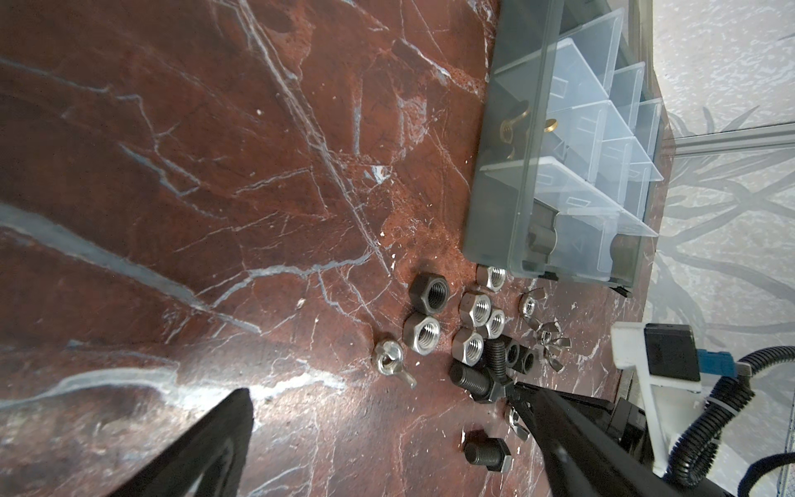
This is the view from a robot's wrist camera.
fingertips to the dark hex nut at (429, 292): 10 cm
end effector to the shiny silver hex nut at (468, 340) axial: 10 cm
the shiny silver hex nut at (468, 340) left/right of gripper: right
